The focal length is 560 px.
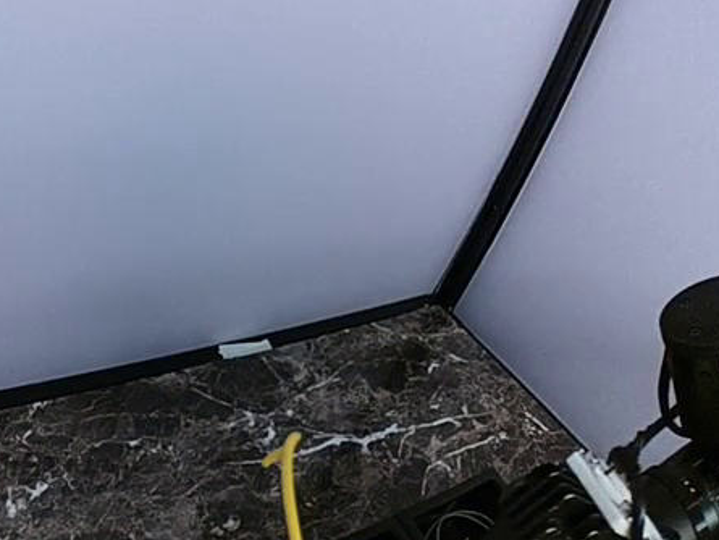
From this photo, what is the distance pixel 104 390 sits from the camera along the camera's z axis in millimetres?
465

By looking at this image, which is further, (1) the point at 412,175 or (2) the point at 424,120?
(1) the point at 412,175

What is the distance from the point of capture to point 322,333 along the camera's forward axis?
0.683 metres

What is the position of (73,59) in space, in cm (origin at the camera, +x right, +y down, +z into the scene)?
(-18.4, -14.1, 31.2)

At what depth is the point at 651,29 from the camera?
600 millimetres

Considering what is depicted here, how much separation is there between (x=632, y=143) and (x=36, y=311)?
69.9 cm

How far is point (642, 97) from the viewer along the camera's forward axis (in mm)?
628

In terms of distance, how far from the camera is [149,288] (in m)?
0.483

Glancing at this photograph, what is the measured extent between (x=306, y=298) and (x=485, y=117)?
1.028ft

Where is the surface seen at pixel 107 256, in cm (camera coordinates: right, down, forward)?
(-21.0, -1.2, 43.0)

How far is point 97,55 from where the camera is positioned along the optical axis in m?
0.323

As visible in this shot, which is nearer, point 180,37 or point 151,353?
point 180,37

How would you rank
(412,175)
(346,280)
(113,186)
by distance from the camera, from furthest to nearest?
1. (346,280)
2. (412,175)
3. (113,186)

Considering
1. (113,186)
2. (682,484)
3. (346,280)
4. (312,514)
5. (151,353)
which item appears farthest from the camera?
(346,280)

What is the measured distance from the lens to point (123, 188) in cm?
40.2

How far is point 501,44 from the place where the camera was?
0.593 metres

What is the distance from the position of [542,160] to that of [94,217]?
1.950 feet

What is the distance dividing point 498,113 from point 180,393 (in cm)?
50.0

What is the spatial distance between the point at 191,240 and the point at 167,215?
42 mm

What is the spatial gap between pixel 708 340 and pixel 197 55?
365 millimetres

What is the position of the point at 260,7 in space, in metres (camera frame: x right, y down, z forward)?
(-0.070, -0.198, 0.381)

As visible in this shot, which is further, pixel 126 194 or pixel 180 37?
pixel 126 194

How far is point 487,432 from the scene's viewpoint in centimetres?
62.1
